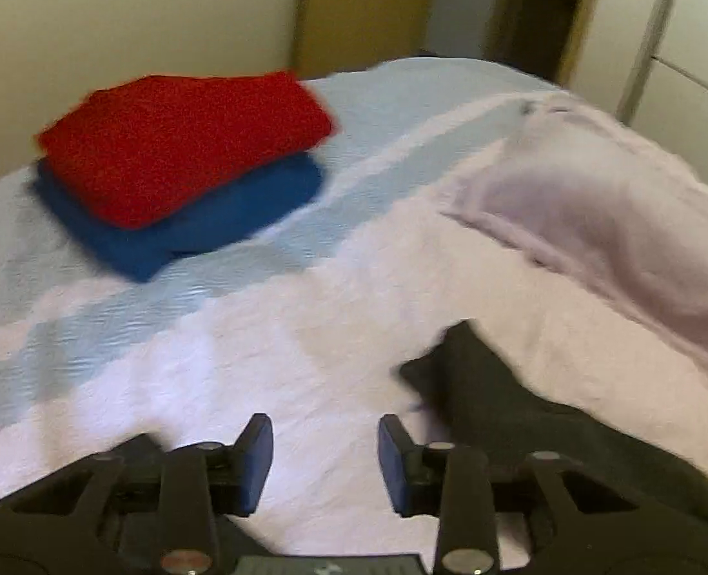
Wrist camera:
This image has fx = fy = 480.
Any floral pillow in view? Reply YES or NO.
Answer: NO
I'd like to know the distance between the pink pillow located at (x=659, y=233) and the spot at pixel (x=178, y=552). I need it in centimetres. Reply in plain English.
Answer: As the crow flies, the pink pillow located at (x=659, y=233) to the spot at pixel (x=178, y=552) is 64.9 cm.
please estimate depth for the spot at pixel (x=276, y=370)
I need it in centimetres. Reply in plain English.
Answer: From the viewpoint of this photo, the spot at pixel (x=276, y=370) is 38.0 cm away.
